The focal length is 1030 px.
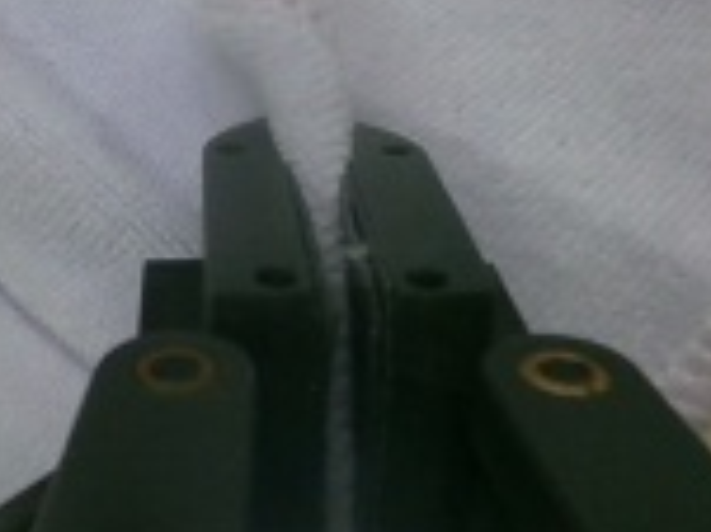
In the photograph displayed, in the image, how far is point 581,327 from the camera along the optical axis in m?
0.109

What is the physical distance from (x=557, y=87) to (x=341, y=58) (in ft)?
0.084

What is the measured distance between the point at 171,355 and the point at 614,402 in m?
0.029

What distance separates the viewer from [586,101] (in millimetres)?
118

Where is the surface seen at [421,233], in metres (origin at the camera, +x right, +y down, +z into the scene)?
(0.005, -0.003, 0.086)

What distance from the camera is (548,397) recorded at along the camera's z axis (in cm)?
7.1

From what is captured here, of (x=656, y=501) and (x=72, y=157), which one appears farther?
(x=72, y=157)

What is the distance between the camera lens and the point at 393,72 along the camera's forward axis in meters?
0.123

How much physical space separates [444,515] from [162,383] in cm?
2.6

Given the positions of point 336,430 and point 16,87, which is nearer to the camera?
point 336,430

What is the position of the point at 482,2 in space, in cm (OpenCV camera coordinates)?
(1.6, -3.3, 12.8)

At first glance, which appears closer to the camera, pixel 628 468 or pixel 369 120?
pixel 628 468

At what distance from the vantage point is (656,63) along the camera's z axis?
0.119 meters

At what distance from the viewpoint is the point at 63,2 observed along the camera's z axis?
5.28 inches

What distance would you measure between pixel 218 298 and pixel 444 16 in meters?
0.064

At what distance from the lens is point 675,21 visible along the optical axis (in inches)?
4.80

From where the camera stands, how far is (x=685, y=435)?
6.7cm

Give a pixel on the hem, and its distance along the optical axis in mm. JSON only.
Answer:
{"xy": [280, 87], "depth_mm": 111}
